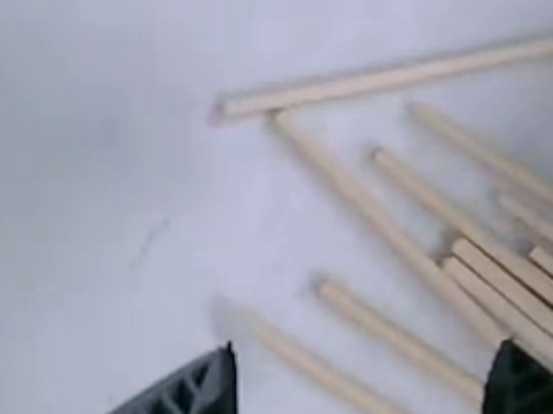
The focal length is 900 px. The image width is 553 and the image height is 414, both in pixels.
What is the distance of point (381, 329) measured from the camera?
9.49 inches

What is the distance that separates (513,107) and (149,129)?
0.340ft

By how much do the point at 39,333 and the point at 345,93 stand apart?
0.357 ft

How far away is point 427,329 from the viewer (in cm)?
24.2

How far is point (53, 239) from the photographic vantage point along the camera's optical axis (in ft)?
0.84

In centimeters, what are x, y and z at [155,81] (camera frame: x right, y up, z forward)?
(-3.5, 3.7, 26.4)

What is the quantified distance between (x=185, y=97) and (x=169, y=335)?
0.07 m

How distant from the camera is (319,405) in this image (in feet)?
0.79

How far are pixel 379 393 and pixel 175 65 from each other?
110 millimetres

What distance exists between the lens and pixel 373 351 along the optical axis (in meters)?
0.24

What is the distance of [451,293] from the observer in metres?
0.24

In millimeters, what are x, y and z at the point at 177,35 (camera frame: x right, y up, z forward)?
(-29, 51, 267)

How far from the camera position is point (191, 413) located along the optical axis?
0.370 feet

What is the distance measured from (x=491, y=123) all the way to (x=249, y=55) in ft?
0.24

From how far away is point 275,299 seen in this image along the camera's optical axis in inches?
9.74

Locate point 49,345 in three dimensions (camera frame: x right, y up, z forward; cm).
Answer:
(-6.3, -3.8, 25.0)

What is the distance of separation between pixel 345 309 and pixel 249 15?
9.1 cm

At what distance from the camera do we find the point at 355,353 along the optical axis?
0.24 m
